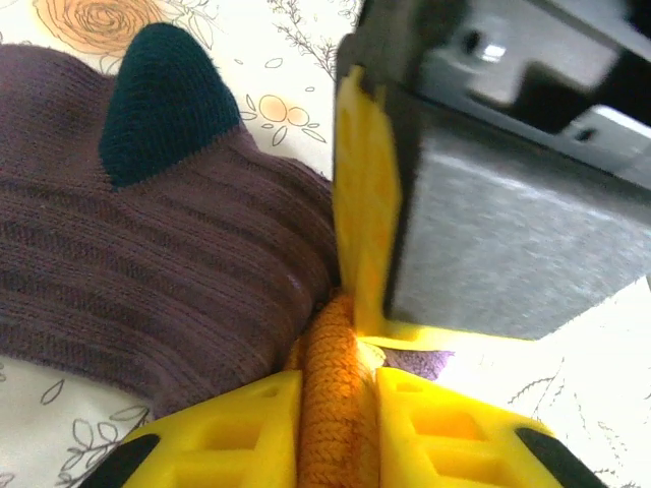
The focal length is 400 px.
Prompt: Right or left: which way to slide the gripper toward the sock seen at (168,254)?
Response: left

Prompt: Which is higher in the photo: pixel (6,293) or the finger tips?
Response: pixel (6,293)

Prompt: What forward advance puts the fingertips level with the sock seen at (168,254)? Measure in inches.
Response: 0.6in

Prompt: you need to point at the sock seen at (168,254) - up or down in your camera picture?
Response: up

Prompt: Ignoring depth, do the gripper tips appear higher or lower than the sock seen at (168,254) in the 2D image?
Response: lower

